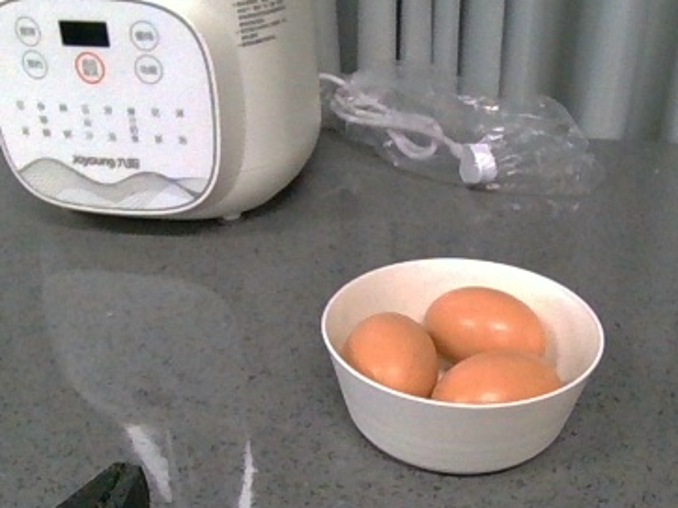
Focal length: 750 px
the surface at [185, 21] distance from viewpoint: 43.6 cm.
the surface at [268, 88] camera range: 48.6 cm.
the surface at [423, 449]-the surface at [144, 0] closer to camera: The surface at [423, 449].
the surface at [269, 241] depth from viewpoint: 50.5 cm.
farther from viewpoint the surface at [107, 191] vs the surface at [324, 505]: The surface at [107, 191].
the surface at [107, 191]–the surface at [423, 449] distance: 29.6 cm.
